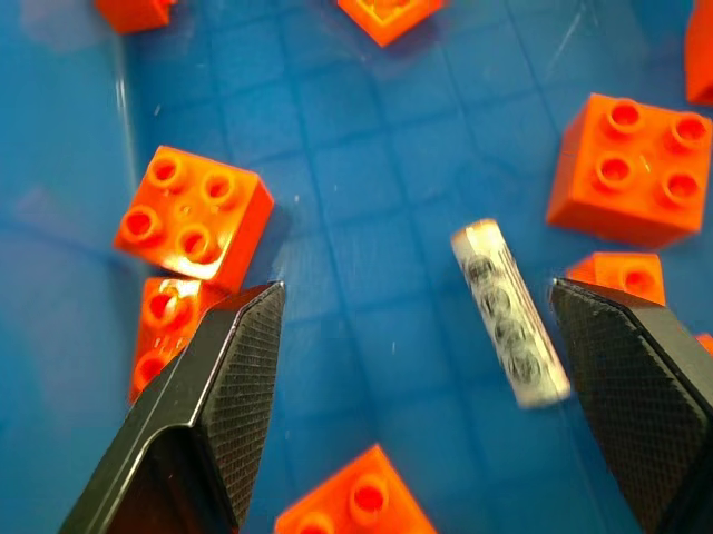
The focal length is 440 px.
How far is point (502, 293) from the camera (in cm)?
11.5
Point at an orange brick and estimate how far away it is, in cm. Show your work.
Position in the image: (635, 160)
Endpoints: (620, 240), (648, 105)
Size in the image = √((648 - 620)² + (240 - 105)²) = 138 px
Physical size ≈ 3.7 cm
Depth = focal length × physical size / size in the image = 440 × 3.7 / 138 = 11.8 cm
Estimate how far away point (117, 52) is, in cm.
15.8
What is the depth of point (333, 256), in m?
0.137
